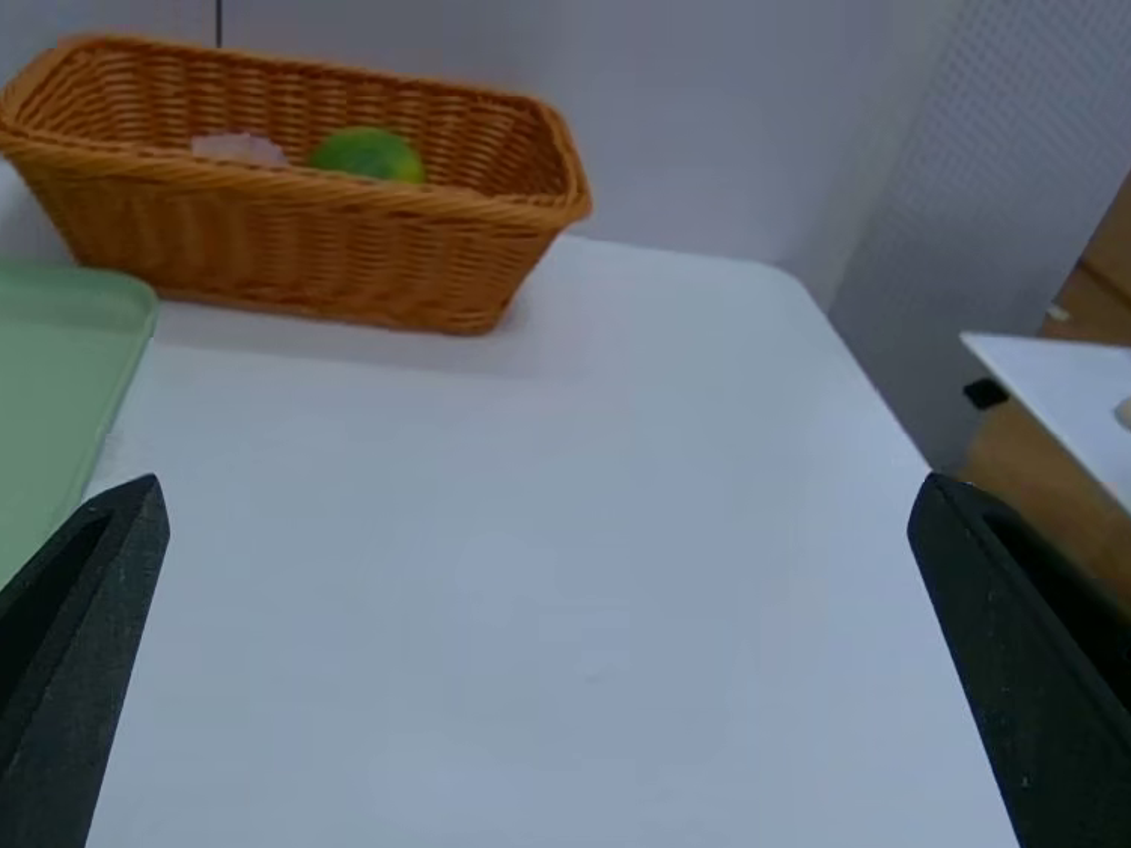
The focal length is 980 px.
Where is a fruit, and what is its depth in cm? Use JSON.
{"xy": [372, 148], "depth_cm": 56.2}
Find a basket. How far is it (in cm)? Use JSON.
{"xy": [285, 238], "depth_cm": 48.4}
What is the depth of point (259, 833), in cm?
27.4
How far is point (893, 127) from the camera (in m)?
0.656
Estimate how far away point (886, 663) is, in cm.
37.7
